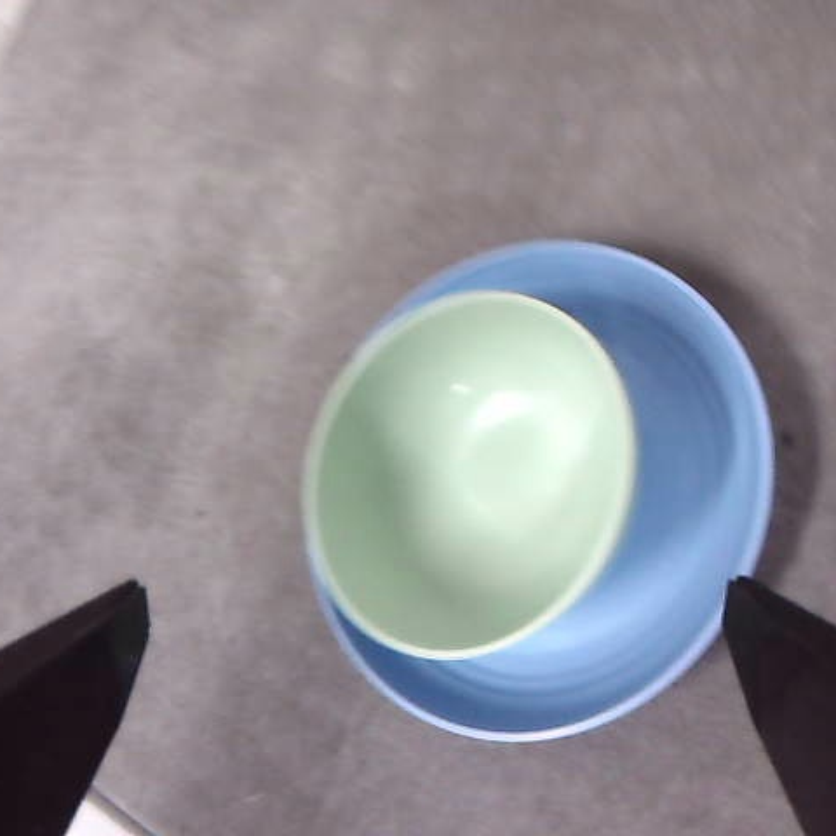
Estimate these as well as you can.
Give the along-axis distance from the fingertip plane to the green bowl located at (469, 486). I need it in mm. approximately 209 millimetres
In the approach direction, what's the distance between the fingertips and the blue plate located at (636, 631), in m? approximately 0.141 metres
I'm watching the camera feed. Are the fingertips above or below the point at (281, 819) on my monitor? above
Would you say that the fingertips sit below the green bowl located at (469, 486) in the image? yes
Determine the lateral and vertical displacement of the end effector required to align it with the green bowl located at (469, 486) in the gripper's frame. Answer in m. right by 0.015 metres / down by 0.083 metres
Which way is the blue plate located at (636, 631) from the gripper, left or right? right
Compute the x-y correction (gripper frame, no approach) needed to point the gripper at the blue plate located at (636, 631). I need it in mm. right by 75 millimetres / down by 110 millimetres
